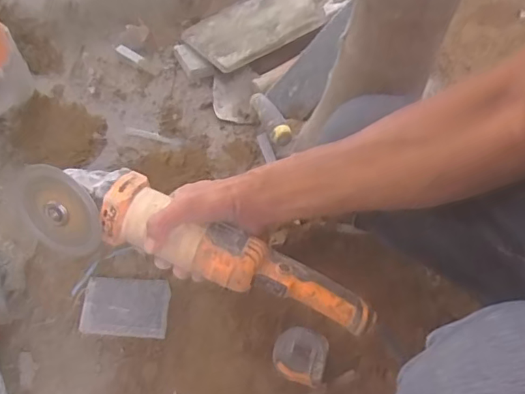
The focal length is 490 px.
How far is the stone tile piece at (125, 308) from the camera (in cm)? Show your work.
Opposite edges: (81, 308), (169, 308)
Actual size ≈ 12.6 cm
Size in the image = 169 - 81 = 88 px
Distance = focal length · actual size / size in the image = 490 · 12.6 / 88 = 70.2 cm
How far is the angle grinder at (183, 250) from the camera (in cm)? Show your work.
Opposite edges: (22, 204), (364, 302)
Actual size ≈ 38.0 cm
Size in the image = √((364 - 22)² + (302 - 204)²) = 356 px
Distance = focal length · actual size / size in the image = 490 · 38.0 / 356 = 52.3 cm
